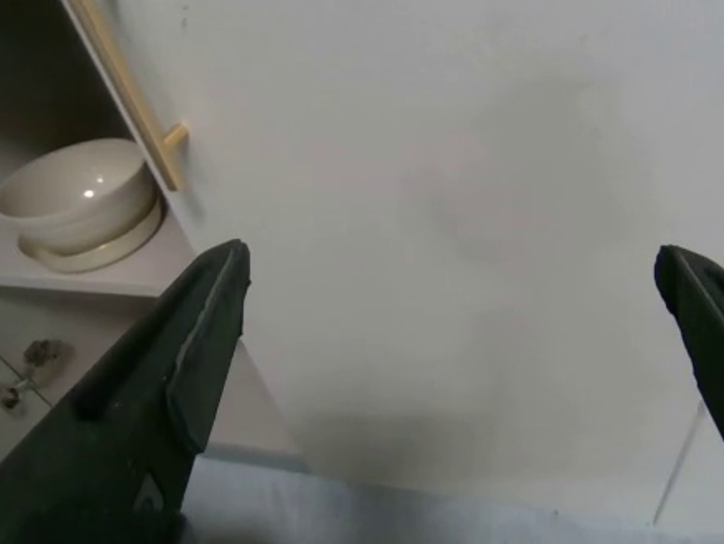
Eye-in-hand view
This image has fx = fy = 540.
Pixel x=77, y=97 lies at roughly 81 centimetres from the camera.
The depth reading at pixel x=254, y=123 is 33 centimetres.
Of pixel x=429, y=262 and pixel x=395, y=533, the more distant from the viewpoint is pixel x=395, y=533.
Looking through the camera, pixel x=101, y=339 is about 86 centimetres away.
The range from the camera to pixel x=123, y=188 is 54 centimetres.
